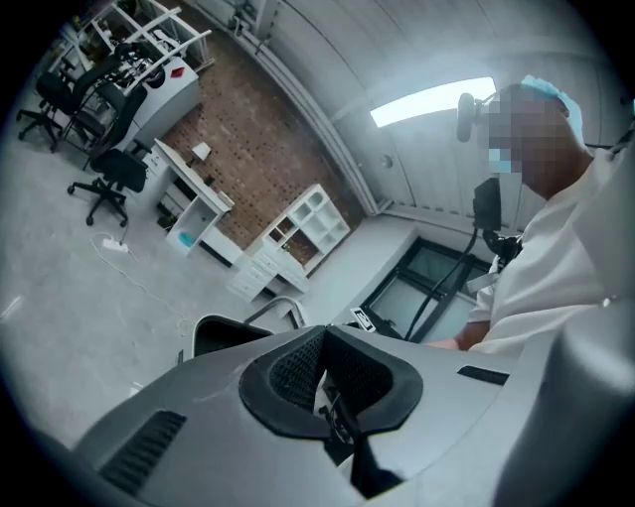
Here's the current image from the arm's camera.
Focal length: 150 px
Give the depth of the spot at x=380, y=206 relative to the camera. Measure in m. Just the number.
Answer: 2.63
How far does the brick wall at x=249, y=150 lie from the point of view of this shot, in m? Just the number.
Answer: 1.79
Can you tell how far the spot at x=255, y=189 is from the camera, in m? Just the number.
Answer: 2.04
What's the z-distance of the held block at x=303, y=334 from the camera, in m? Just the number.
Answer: not visible
